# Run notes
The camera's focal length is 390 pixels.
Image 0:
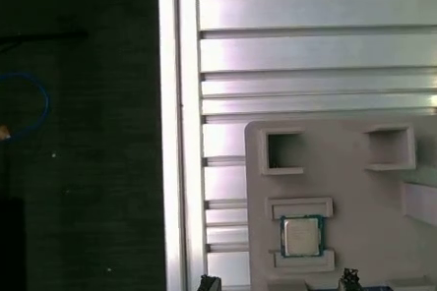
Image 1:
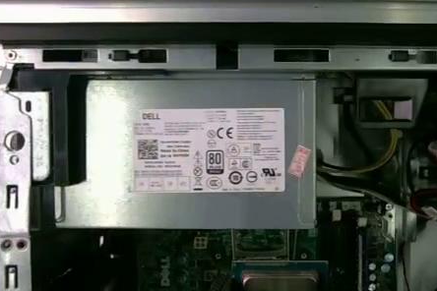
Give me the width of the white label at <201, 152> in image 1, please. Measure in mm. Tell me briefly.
The white label at <201, 152> in image 1 has a width of 42 mm.
